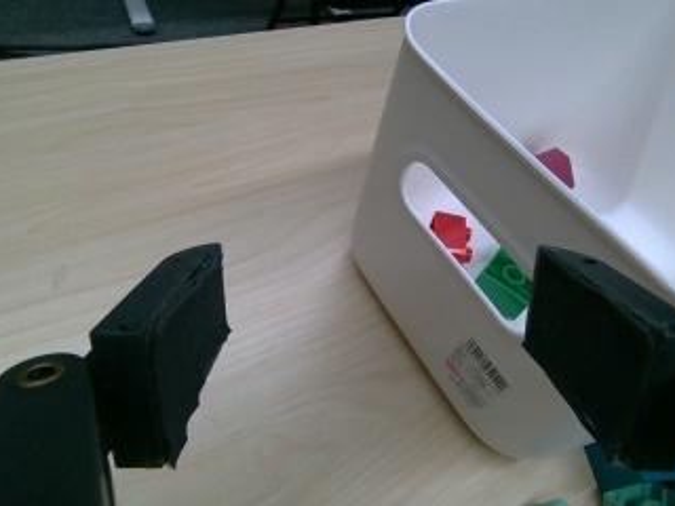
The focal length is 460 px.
3D distance between pixel <505, 452> and the bin seen at <441, 317>: 73 mm
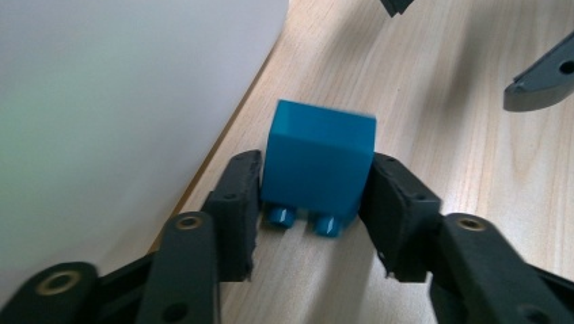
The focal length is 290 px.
3D distance between the blue block seen at <319, 162> and the wooden table seen at <407, 80>: 82 mm
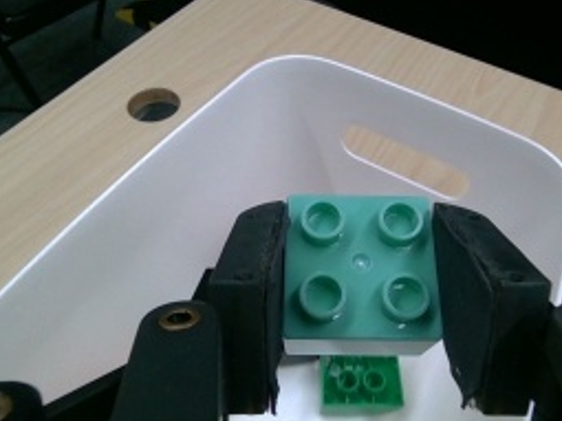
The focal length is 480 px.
3D distance between pixel <111, 29> and the green four-stud block seen at <360, 276>: 1753 mm
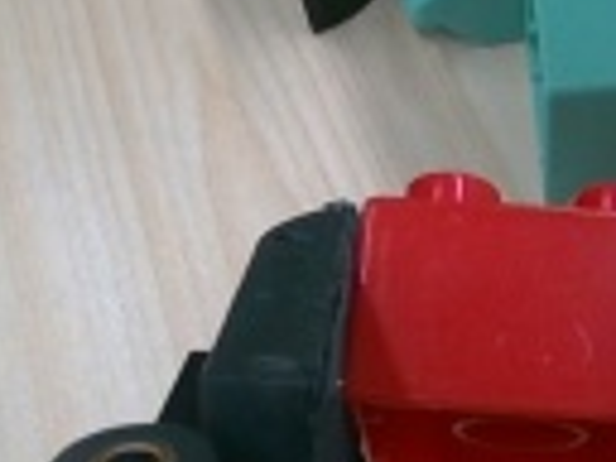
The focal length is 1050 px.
3D distance between the red brick seen at <531, 344> and pixel <247, 387>: 27 mm
